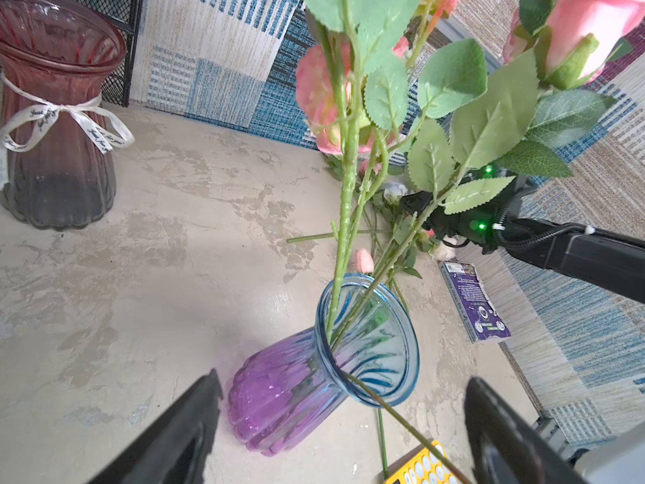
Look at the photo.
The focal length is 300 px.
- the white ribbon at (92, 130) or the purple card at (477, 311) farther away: purple card
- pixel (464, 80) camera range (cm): 15.4
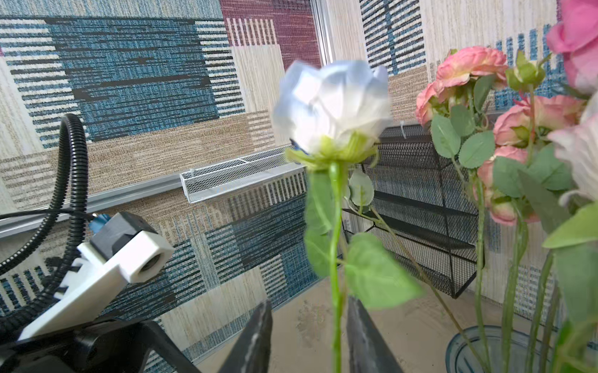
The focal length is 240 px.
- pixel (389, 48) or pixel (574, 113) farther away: pixel (389, 48)
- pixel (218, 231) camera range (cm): 64.2
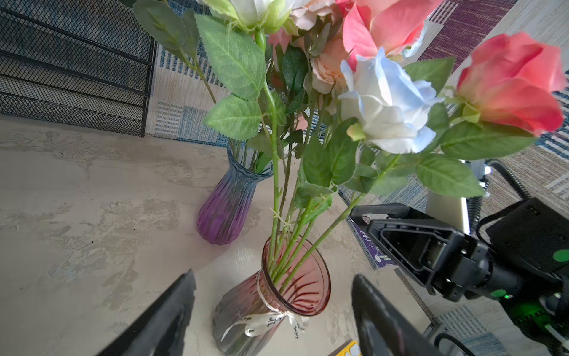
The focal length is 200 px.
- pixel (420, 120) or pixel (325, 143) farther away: pixel (325, 143)
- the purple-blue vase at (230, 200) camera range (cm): 39.4
